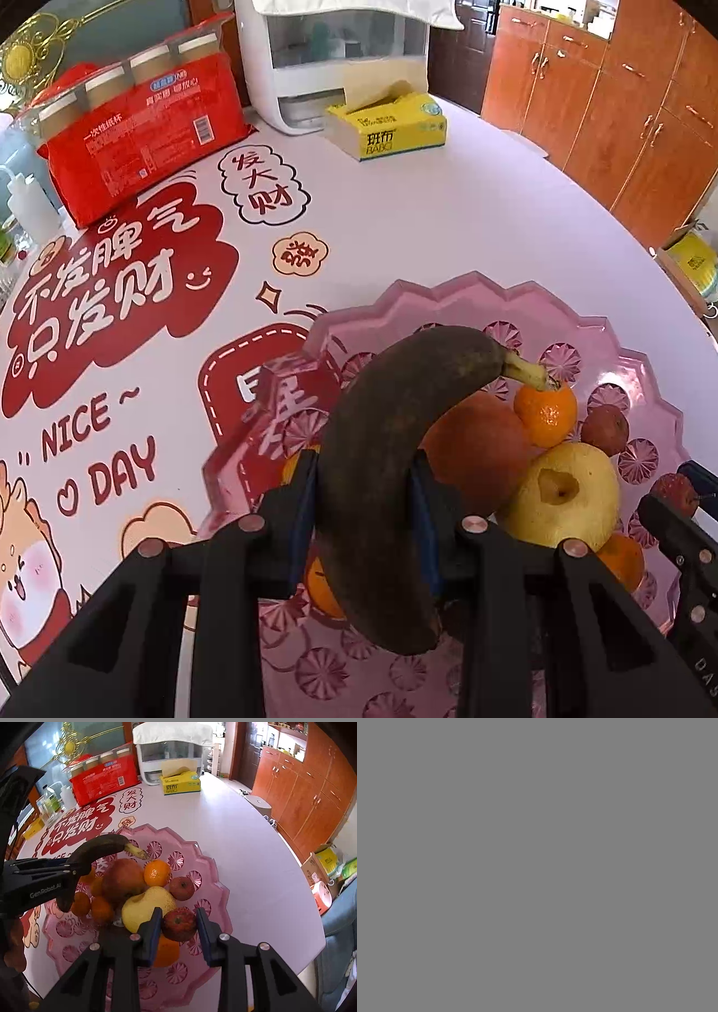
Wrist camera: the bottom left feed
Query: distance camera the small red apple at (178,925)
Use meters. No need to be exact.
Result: about 0.10 m
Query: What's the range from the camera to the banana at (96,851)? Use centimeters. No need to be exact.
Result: about 15 cm
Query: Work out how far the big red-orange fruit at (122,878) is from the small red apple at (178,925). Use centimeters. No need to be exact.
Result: about 11 cm
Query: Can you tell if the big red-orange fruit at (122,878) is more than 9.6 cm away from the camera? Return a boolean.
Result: true
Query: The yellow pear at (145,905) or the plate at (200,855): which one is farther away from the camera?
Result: the plate
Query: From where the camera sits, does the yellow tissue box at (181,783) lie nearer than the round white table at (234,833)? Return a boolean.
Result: false
